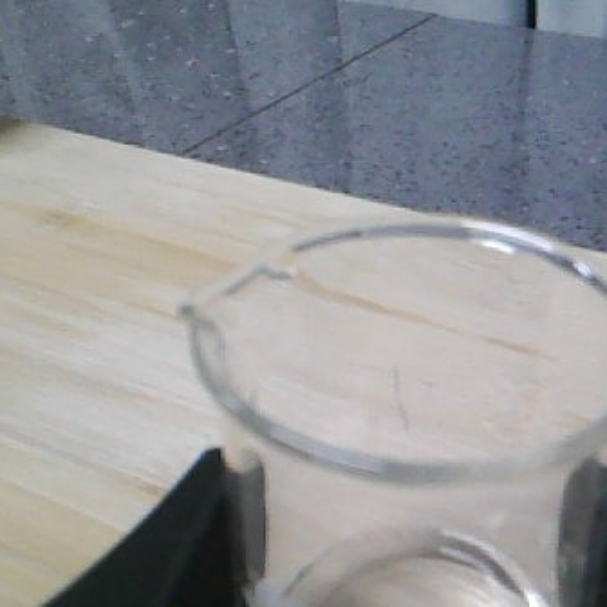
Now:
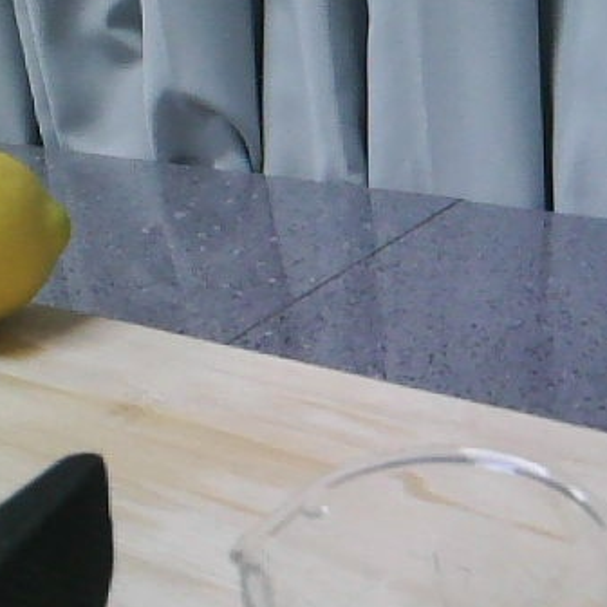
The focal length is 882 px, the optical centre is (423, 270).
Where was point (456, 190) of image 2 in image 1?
[430, 5]
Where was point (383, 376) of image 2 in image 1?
[346, 192]
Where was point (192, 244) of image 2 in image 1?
[140, 54]
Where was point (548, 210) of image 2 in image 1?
[530, 27]
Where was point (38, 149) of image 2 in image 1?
out of view
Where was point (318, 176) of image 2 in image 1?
out of view
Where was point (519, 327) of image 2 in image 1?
[494, 146]
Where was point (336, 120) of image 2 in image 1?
out of view
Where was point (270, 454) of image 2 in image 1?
[217, 265]
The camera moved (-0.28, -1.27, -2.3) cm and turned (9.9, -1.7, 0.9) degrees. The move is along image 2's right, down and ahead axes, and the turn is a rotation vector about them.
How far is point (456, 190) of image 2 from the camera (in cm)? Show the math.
Match in image 1: (430, 5)
Lens distortion: small
Corrected for the turn = (430, 5) rotated by (-9.9, 1.7, -0.9) degrees = (453, 164)
Disparity in y = 164 - 190 = -26 px
Pixels from centre = 164 - 270 = -106 px
Depth = (focal length * move down - pixels from centre * move ahead) / disparity = (882 * (-1.27) - (-106) * (-2.3)) / (-26) = (-1120.14 - 243.8) / (-26) = -1363.94 / (-26) = 52.5 cm
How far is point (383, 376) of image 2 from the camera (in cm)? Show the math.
Match in image 1: (346, 192)
Lens distortion: small
Corrected for the turn = (346, 192) rotated by (-9.9, 1.7, -0.9) degrees = (372, 346)
Disparity in y = 346 - 376 = -30 px
Pixels from centre = 346 - 270 = 76 px
Depth = (focal length * move down - pixels from centre * move ahead) / disparity = (882 * (-1.27) - 76 * (-2.3)) / (-30) = (-1120.14 - (-174.8)) / (-30) = -945.34 / (-30) = 31.5 cm
